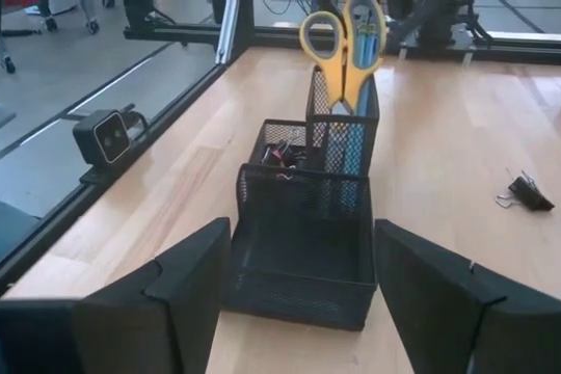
(1) To grab the yellow-handled scissors, should the operator jog the gripper to the left or right, as seen in the camera image?
Solution: right
(2) To close the sideways distance to the yellow-handled scissors, should the arm shift left or right as seen by the wrist camera?
Solution: right
